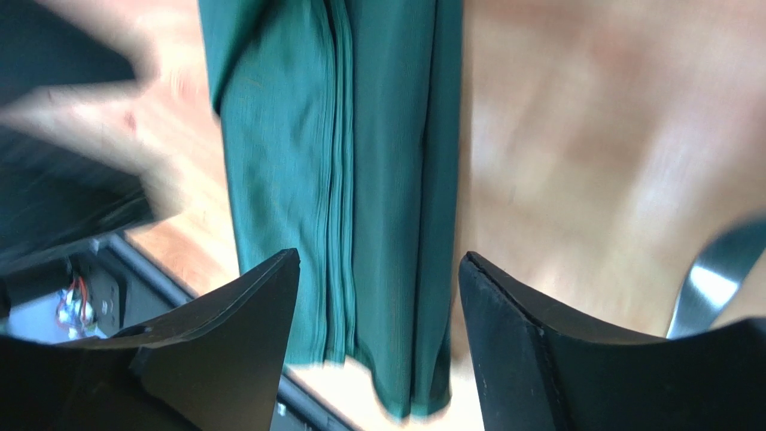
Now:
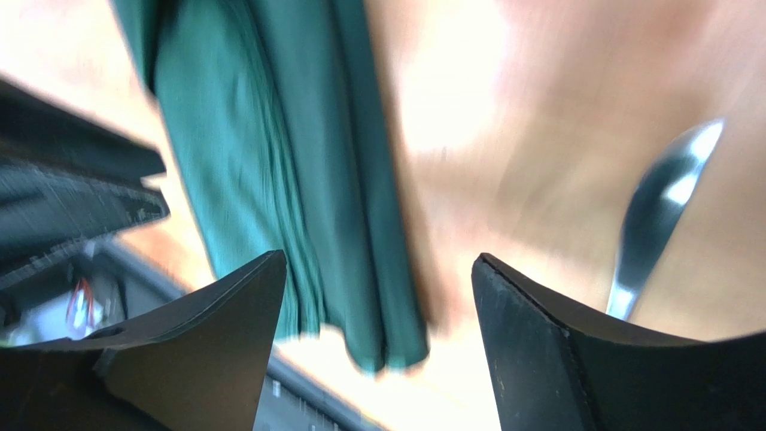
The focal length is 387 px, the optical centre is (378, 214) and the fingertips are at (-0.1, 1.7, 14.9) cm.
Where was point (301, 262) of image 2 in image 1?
[339, 287]
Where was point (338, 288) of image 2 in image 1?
[375, 321]
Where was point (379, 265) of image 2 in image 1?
[421, 301]
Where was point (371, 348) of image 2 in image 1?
[400, 392]
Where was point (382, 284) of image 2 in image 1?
[421, 321]
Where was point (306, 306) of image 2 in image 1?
[335, 334]
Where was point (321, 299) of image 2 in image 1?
[352, 328]
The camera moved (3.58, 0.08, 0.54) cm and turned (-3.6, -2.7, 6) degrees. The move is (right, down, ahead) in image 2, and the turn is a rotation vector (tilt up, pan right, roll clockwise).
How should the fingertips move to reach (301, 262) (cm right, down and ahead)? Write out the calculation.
Same point in image 1: (339, 287)
Lens distortion: small
With the camera's turn undone = (339, 287) rotated by (3.6, 2.7, -6) degrees = (364, 265)
Disparity in x = 364 - 301 = 63 px
Pixels from centre = 364 - 378 = -14 px
Depth = (focal length · move right - pixels from centre · move ahead) / disparity = (387 · 3.58 - (-14) · 0.54) / 63 = (1385.46 - (-7.56)) / 63 = 1393.02 / 63 = 22.1 cm
Right of the camera = (x - centre x) · depth / focal length = (301 - 378) · 22.1 / 387 = -4.4 cm
Down from the camera = (y - centre y) · depth / focal length = (262 - 214) · 22.1 / 387 = 2.7 cm
From the fingertips = (right, down, depth) - fingertips = (-4.4, 2.7, 22.1) - (-0.1, 1.7, 14.9) = (-4.3, 1.0, 7.2) cm
Between the fingers? no
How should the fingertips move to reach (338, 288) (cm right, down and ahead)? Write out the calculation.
Same point in image 1: (375, 321)
Lens distortion: small
With the camera's turn undone = (375, 321) rotated by (3.6, 2.7, -6) degrees = (403, 294)
Disparity in x = 403 - 338 = 65 px
Pixels from centre = 403 - 378 = 25 px
Depth = (focal length · move right - pixels from centre · move ahead) / disparity = (387 · 3.58 - 25 · 0.54) / 65 = (1385.46 - 13.5) / 65 = 1371.96 / 65 = 21.1 cm
Right of the camera = (x - centre x) · depth / focal length = (338 - 378) · 21.1 / 387 = -2.2 cm
Down from the camera = (y - centre y) · depth / focal length = (288 - 214) · 21.1 / 387 = 4.0 cm
From the fingertips = (right, down, depth) - fingertips = (-2.2, 4.0, 21.1) - (-0.1, 1.7, 14.9) = (-2.1, 2.3, 6.2) cm
Between the fingers? no
